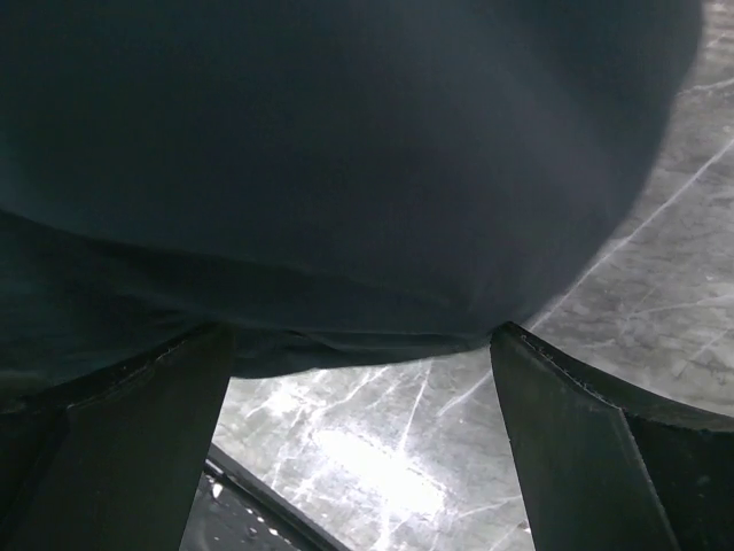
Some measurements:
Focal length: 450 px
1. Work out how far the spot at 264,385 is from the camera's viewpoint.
~0.355 m
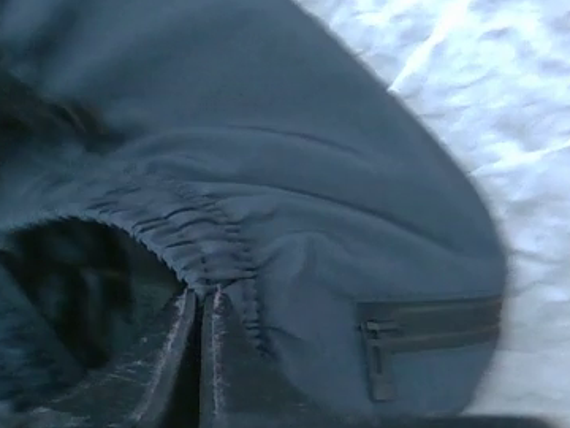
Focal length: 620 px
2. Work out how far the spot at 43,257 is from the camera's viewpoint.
~0.256 m
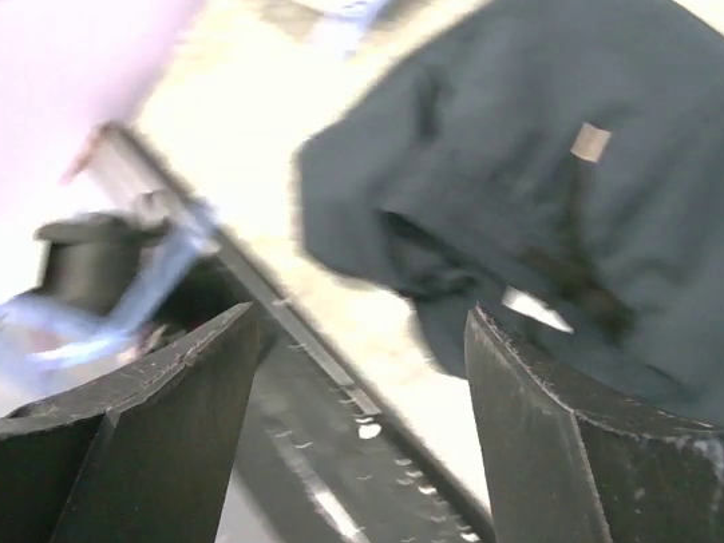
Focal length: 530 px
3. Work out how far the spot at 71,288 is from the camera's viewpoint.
~0.365 m
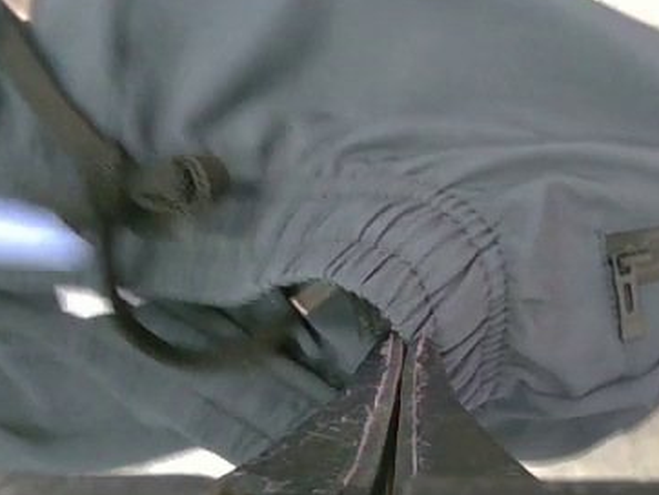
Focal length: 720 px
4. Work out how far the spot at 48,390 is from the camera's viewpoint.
~0.262 m
